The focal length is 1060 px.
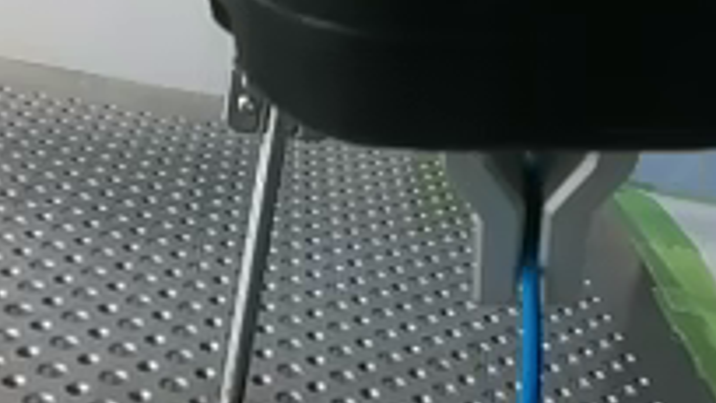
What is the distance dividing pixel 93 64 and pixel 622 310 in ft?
2.620

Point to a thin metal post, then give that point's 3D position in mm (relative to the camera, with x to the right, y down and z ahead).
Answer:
[250,278], at (-33, 24, 337)

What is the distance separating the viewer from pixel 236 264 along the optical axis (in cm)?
47.8

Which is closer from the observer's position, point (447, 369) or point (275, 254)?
point (447, 369)

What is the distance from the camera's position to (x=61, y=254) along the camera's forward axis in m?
0.456

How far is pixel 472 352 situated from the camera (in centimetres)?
43.8

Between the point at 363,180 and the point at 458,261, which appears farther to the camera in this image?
the point at 363,180

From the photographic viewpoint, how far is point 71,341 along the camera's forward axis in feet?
1.284

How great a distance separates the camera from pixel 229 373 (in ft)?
1.142

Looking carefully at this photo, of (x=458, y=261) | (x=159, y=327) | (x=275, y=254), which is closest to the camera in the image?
(x=159, y=327)

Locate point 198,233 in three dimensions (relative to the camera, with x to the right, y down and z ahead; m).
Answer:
(-0.074, 0.015, 0.501)

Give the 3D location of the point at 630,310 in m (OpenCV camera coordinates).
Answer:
(0.133, 0.053, 0.513)

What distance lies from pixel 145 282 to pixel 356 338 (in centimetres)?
9.1

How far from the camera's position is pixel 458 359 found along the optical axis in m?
0.430

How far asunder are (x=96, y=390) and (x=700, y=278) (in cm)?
34.6

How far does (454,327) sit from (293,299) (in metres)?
0.070

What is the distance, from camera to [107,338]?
0.395 m

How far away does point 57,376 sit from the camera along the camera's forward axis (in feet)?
1.216
